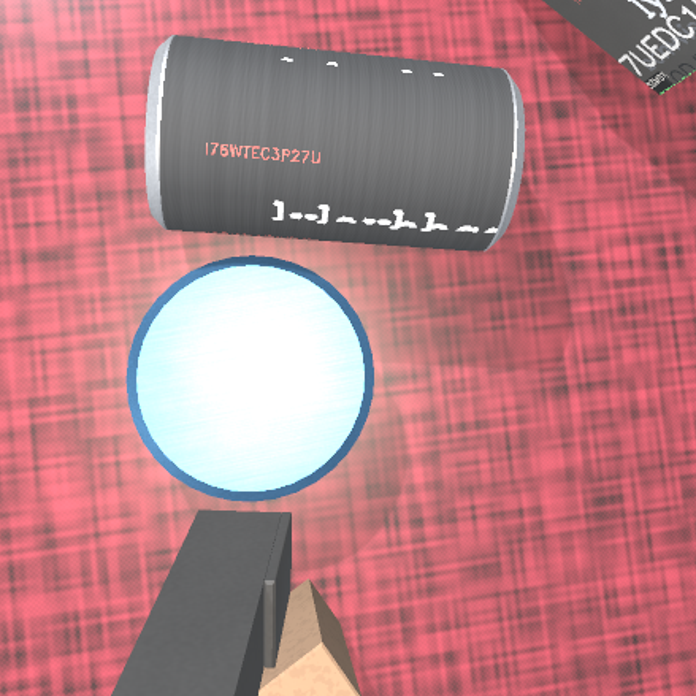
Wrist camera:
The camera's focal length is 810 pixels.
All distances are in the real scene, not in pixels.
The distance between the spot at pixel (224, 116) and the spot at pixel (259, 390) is 9.2 cm.
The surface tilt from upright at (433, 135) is 86 deg.
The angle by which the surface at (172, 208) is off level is 62 deg.
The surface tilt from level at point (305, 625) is 90 deg.
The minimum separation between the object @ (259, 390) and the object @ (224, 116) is 0.7 cm.
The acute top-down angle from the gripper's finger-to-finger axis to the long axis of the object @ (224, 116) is 1 deg.
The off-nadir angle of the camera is 6 deg.
